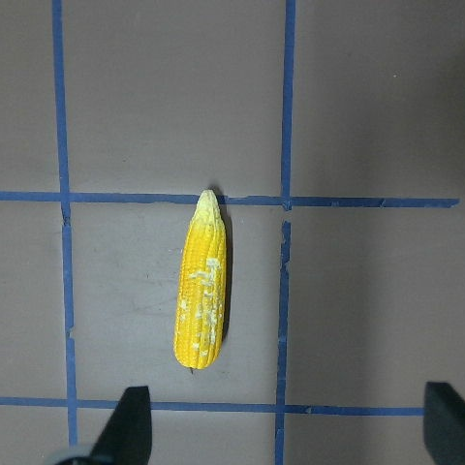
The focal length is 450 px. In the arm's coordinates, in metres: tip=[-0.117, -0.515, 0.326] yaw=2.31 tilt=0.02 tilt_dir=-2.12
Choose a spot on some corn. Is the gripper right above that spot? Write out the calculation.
Corn: at (198, 339)
Spot straight below the gripper: (264, 259)
Error right in the image ≈ -0.069 m
Error up in the image ≈ -0.074 m
Image right, in the arm's axes = (cos(yaw), sin(yaw)) = (cos(2.31), sin(2.31)) = (-0.674, 0.739)
Image up, in the arm's axes = (-sin(yaw), cos(yaw)) = (-0.739, -0.674)
Move = error right × image right + error up × image up = -0.069 × (-0.674, 0.739) + (-0.074) × (-0.739, -0.674) = (0.101, -0.001) m
New position = tip + move = (-0.117, -0.515) + (0.101, -0.001) = (-0.016, -0.516) m
Distance to move = √(0.101² + (-0.001)²) = 0.101 m
Lined up (within 0.02 m)? 0.101 ≥ 0.02, so no
